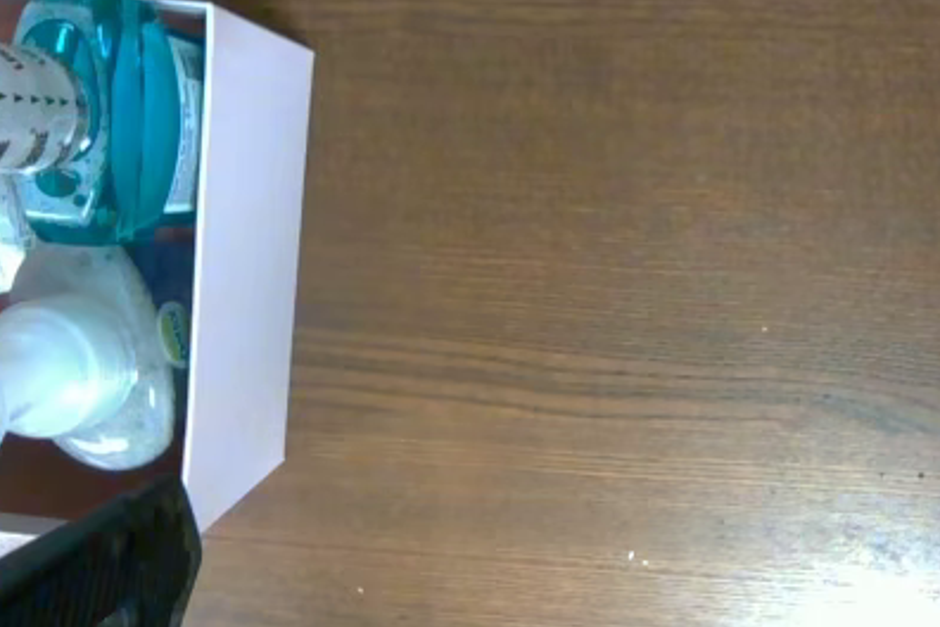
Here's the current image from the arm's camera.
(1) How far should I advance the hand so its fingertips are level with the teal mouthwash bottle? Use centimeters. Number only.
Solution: 12.8
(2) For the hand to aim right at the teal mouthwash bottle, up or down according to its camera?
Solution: up
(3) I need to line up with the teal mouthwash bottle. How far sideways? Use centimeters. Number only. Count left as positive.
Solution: 13.4
